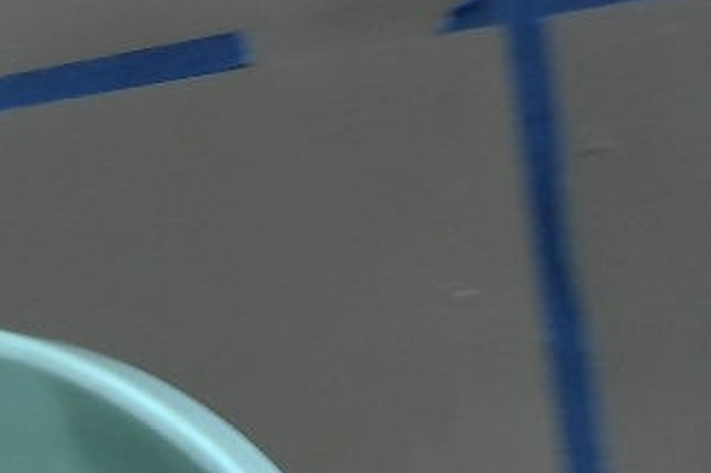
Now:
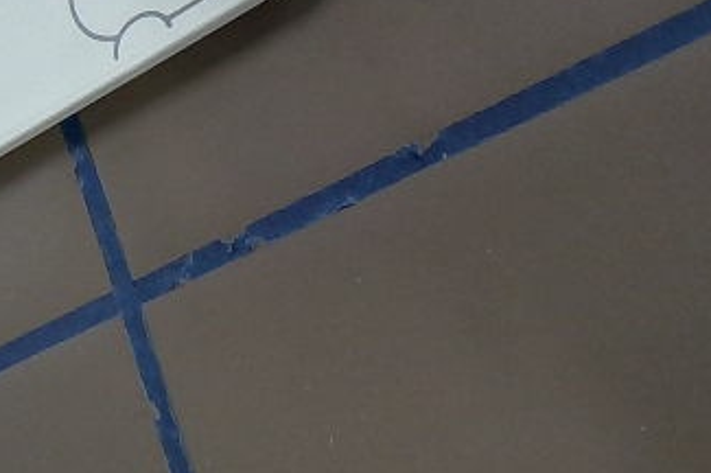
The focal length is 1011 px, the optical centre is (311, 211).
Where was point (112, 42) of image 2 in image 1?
out of view
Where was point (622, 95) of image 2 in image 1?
out of view
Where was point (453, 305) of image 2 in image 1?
out of view
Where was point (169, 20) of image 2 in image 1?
out of view
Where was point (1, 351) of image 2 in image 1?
out of view
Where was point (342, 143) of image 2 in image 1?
out of view
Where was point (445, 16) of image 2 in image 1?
out of view
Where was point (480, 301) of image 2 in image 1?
out of view
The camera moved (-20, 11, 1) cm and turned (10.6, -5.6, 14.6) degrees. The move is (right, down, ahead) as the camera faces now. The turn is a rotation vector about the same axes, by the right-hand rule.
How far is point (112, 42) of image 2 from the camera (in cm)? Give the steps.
Same point in image 1: out of view, so can't triangulate
Estimated depth ≈ 39.8 cm
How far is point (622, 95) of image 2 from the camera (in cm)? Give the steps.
Same point in image 1: out of view, so can't triangulate
Estimated depth ≈ 31.3 cm
